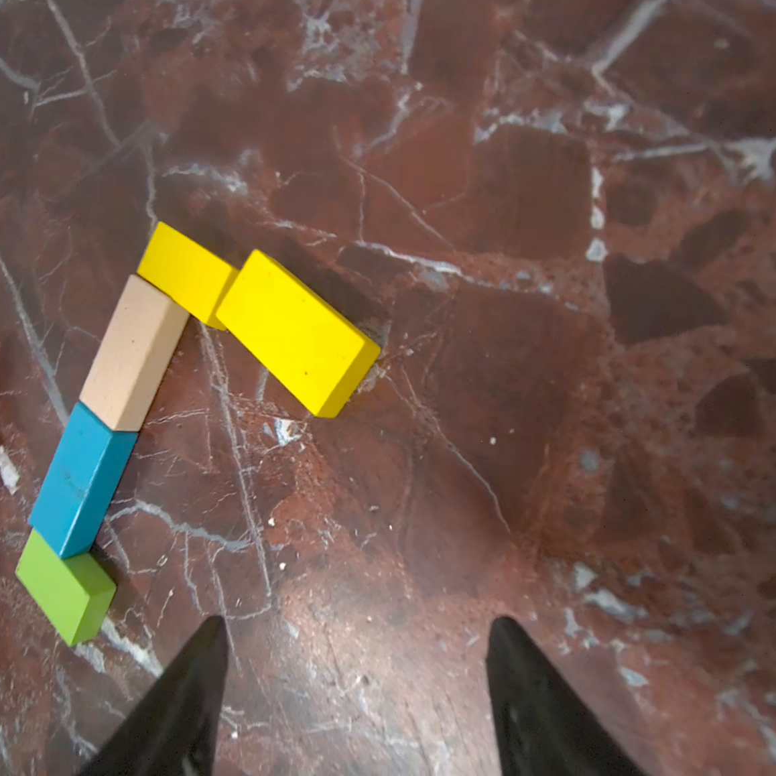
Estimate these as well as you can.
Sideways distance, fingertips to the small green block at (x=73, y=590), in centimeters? left by 12.4
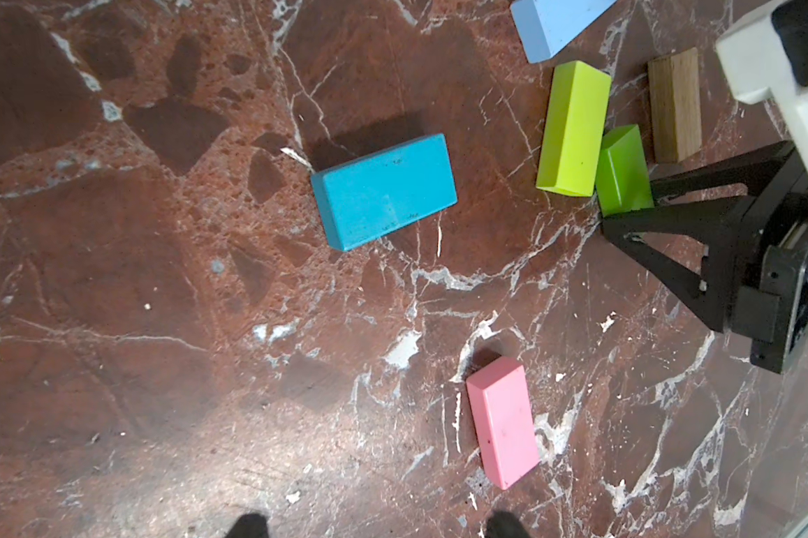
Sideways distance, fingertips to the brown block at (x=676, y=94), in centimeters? right by 18.1
